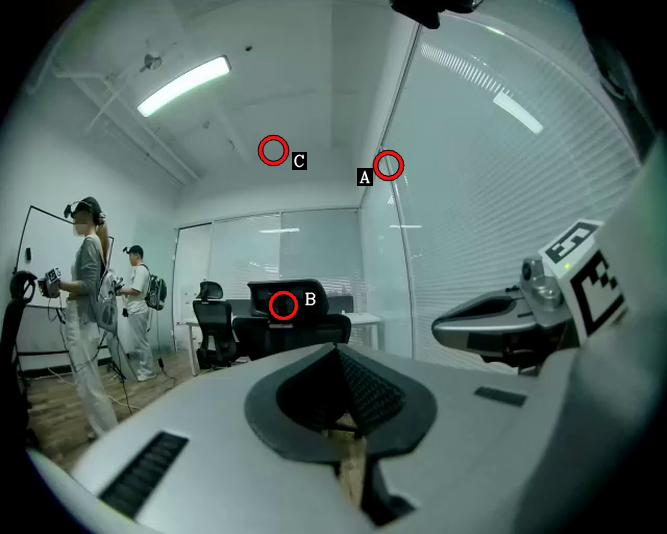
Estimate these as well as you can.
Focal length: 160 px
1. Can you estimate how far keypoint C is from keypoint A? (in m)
2.49 m
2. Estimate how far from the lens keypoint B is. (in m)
0.61 m
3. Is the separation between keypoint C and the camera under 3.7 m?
yes
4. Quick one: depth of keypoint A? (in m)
1.27 m
